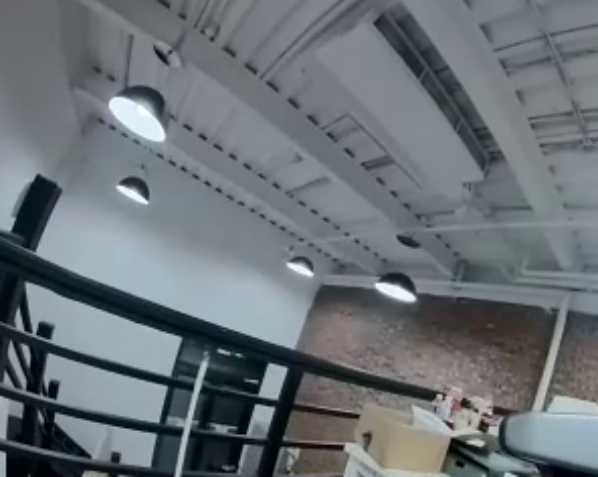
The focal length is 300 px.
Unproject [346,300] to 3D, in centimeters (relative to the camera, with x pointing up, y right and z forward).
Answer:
(-127.5, 95.5, 642.3)

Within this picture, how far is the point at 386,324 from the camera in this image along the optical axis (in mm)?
5070

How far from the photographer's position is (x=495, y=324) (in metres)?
3.309

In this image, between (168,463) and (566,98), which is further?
(168,463)

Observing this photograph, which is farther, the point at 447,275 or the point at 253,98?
the point at 447,275

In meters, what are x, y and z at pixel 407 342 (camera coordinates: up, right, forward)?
(-1.633, 1.652, 4.472)

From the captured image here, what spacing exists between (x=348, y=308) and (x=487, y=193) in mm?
4088

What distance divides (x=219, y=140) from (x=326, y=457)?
5.362 metres

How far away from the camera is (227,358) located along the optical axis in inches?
257.75

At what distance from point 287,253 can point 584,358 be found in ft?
19.773

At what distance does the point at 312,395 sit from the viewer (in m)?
5.855

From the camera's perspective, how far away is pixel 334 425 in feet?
16.103

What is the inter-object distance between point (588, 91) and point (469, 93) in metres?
0.775

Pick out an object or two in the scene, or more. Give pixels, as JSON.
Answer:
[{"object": "broom", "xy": [190, 417]}]

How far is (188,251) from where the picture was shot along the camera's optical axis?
6.204 m

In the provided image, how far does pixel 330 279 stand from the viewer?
7.100 m

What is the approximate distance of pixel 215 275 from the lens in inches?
252.42

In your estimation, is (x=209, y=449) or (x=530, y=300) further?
(x=209, y=449)
